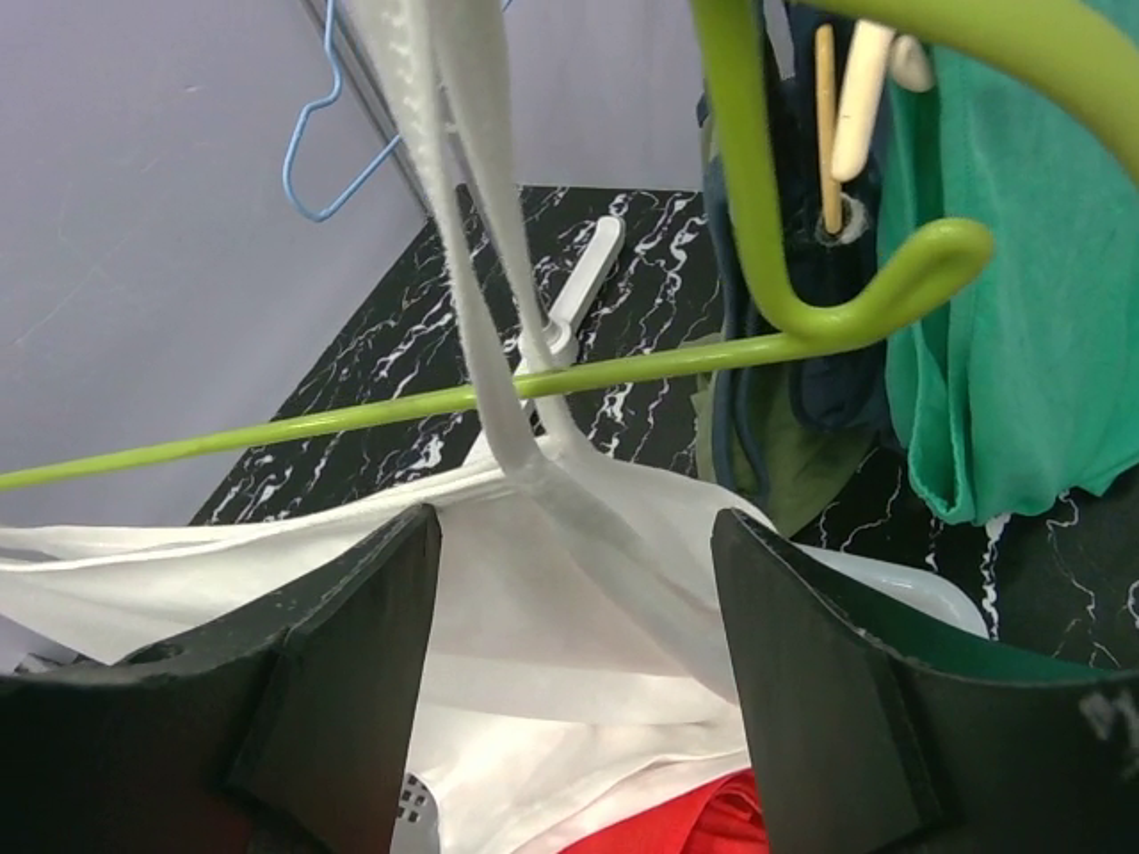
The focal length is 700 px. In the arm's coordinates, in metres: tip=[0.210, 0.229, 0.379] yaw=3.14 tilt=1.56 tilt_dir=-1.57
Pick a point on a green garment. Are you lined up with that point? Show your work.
Green garment: pixel (1015, 383)
Going straight down, the gripper lands at: (772, 831)
Gap right in the picture ≈ 0.164 m
Gap up in the picture ≈ 0.146 m
Picture right, in the arm's axes = (cos(yaw), sin(yaw)) = (cos(3.14), sin(3.14)) = (-1.000, 0.002)
Picture up, in the arm's axes = (-sin(yaw), cos(yaw)) = (-0.002, -1.000)
Move = gap right · picture right + gap up · picture up = 0.164 · (-1.000, 0.002) + 0.146 · (-0.002, -1.000) = (-0.164, -0.146) m
Goal = tip + move = (0.210, 0.229) + (-0.164, -0.146) = (0.046, 0.083) m
Distance to move = √((-0.164)² + (-0.146)²) = 0.220 m
Lined up (within 0.02 m)? 0.220 ≥ 0.02, so no
